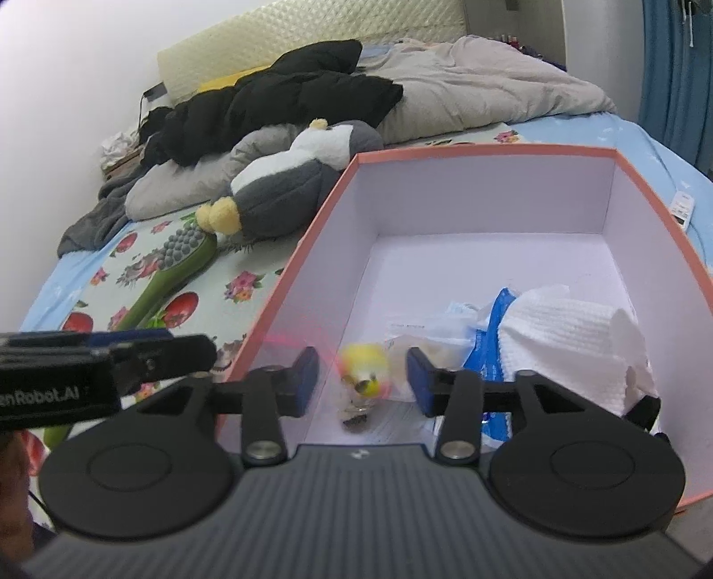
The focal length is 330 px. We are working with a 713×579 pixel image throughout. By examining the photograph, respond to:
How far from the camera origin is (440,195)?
360 millimetres

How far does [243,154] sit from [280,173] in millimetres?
271

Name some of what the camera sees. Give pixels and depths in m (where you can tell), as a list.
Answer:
- blue bag (495, 321): 0.226 m
- small yellow toy (363, 364)
- orange box (311, 232): 0.261 m
- white cloth (575, 329): 0.149 m

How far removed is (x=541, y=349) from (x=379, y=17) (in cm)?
191.6

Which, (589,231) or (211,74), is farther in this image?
(211,74)

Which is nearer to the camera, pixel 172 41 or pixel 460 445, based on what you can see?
pixel 460 445

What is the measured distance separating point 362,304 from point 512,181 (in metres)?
0.21

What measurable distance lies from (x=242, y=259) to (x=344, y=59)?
686mm

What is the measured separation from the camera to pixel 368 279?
36.9cm

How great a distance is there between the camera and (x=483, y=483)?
51 mm

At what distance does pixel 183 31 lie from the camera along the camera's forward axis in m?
1.36

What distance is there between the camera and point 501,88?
2.067 feet

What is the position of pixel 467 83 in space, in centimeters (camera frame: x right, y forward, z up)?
(25.7, 67.2, 47.0)

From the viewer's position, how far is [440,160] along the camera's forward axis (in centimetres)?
33.0

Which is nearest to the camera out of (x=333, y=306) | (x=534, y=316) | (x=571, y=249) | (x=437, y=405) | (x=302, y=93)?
(x=437, y=405)

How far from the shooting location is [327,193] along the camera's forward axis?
455mm

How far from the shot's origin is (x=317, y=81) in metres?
0.55

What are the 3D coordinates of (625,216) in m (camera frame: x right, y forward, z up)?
(0.272, 0.256, 0.063)
